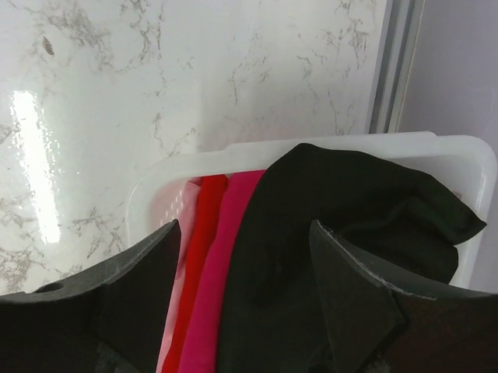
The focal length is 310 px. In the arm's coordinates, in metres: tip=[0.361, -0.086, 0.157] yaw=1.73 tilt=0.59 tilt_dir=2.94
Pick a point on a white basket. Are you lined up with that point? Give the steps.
White basket: pixel (233, 155)
Going straight down, the gripper lands at: (213, 172)
Offset right in the picture ≈ 0.004 m
Offset up in the picture ≈ 0.029 m
Picture right, in the arm's axes = (cos(yaw), sin(yaw)) = (cos(1.73), sin(1.73)) = (-0.159, 0.987)
Picture up, in the arm's axes = (-sin(yaw), cos(yaw)) = (-0.987, -0.159)
Move = offset right · picture right + offset up · picture up = 0.004 · (-0.159, 0.987) + 0.029 · (-0.987, -0.159) = (-0.029, -0.001) m
Target = tip + move = (0.361, -0.086) + (-0.029, -0.001) = (0.332, -0.087) m
Length of the move = √((-0.029)² + (-0.001)²) = 0.029 m
Lined up (within 0.02 m)? 0.029 ≥ 0.02, so no
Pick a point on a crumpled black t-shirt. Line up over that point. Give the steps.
Crumpled black t-shirt: pixel (350, 210)
Going straight down, the gripper lands at: (213, 172)
Offset right in the picture ≈ 0.082 m
Offset up in the picture ≈ -0.012 m
Picture right, in the arm's axes = (cos(yaw), sin(yaw)) = (cos(1.73), sin(1.73)) = (-0.159, 0.987)
Picture up, in the arm's axes = (-sin(yaw), cos(yaw)) = (-0.987, -0.159)
Move = offset right · picture right + offset up · picture up = 0.082 · (-0.159, 0.987) + (-0.012) · (-0.987, -0.159) = (-0.001, 0.083) m
Target = tip + move = (0.361, -0.086) + (-0.001, 0.083) = (0.360, -0.003) m
Length of the move = √((-0.001)² + 0.083²) = 0.083 m
Lined up before moving (within 0.02 m)? 0.083 ≥ 0.02, so no
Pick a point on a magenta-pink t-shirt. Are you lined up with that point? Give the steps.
Magenta-pink t-shirt: pixel (226, 264)
Going straight down, the gripper lands at: (213, 172)
Offset right in the picture ≈ -0.004 m
Offset up in the picture ≈ -0.041 m
Picture right, in the arm's axes = (cos(yaw), sin(yaw)) = (cos(1.73), sin(1.73)) = (-0.159, 0.987)
Picture up, in the arm's axes = (-sin(yaw), cos(yaw)) = (-0.987, -0.159)
Move = offset right · picture right + offset up · picture up = -0.004 · (-0.159, 0.987) + (-0.041) · (-0.987, -0.159) = (0.041, 0.003) m
Target = tip + move = (0.361, -0.086) + (0.041, 0.003) = (0.402, -0.083) m
Length of the move = √(0.041² + 0.003²) = 0.041 m
Lined up (within 0.02 m)? 0.041 ≥ 0.02, so no
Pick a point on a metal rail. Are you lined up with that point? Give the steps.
Metal rail: pixel (393, 62)
Going straight down, the gripper lands at: (213, 172)
Offset right in the picture ≈ 0.189 m
Offset up in the picture ≈ 0.091 m
Picture right, in the arm's axes = (cos(yaw), sin(yaw)) = (cos(1.73), sin(1.73)) = (-0.159, 0.987)
Picture up, in the arm's axes = (-sin(yaw), cos(yaw)) = (-0.987, -0.159)
Move = offset right · picture right + offset up · picture up = 0.189 · (-0.159, 0.987) + 0.091 · (-0.987, -0.159) = (-0.120, 0.172) m
Target = tip + move = (0.361, -0.086) + (-0.120, 0.172) = (0.241, 0.086) m
Length of the move = √((-0.120)² + 0.172²) = 0.210 m
Lined up (within 0.02 m)? 0.210 ≥ 0.02, so no
